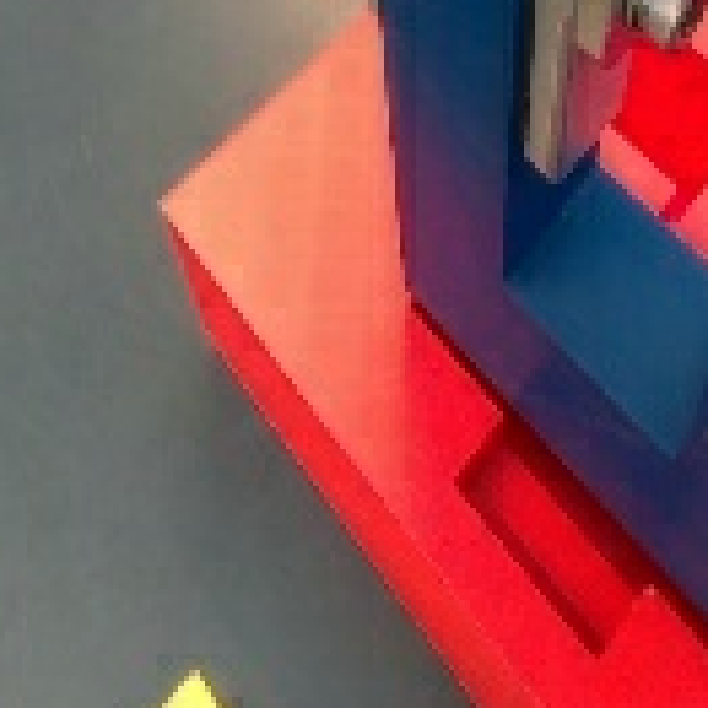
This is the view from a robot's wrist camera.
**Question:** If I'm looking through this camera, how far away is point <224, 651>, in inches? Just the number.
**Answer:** 9.2

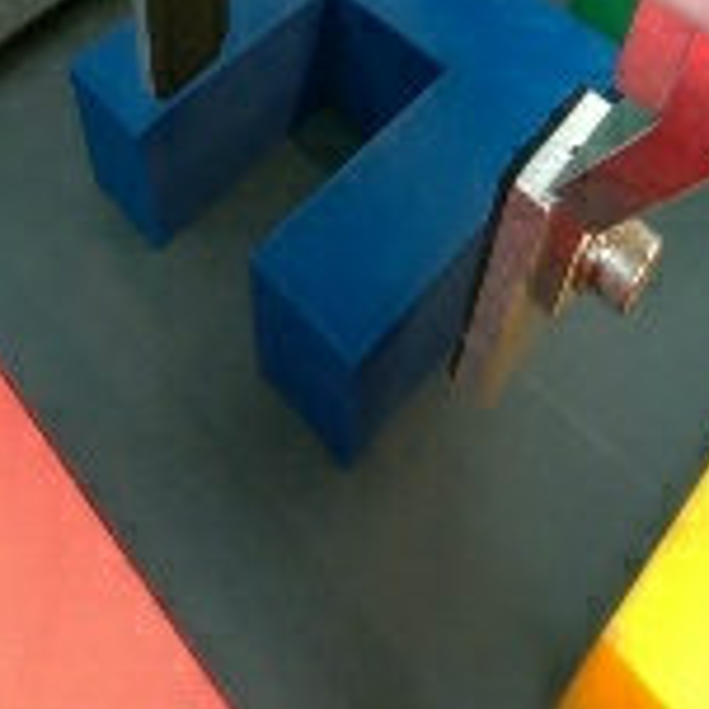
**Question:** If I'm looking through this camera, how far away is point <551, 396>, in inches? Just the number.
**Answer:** 6.9

